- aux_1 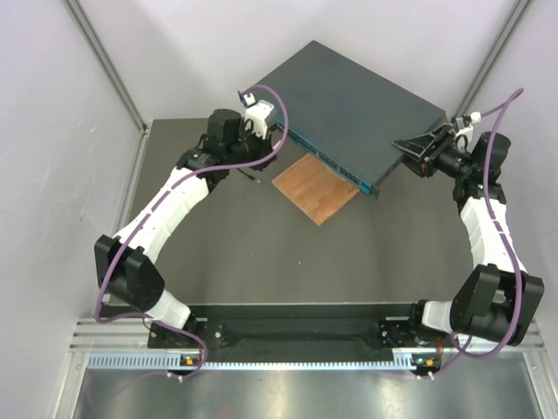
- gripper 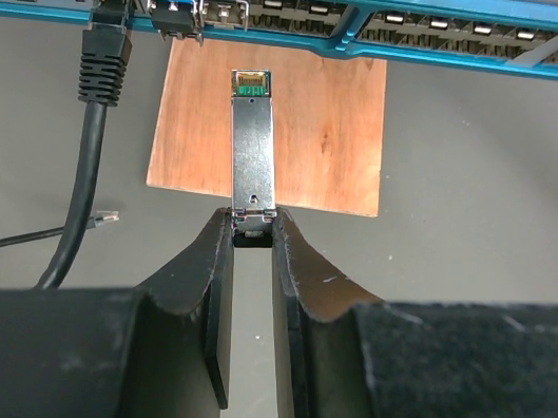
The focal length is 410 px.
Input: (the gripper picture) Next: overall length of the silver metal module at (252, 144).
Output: 0.054 m
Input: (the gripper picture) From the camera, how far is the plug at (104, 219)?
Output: 0.369 m
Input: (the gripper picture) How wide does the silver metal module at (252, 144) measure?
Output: 0.013 m
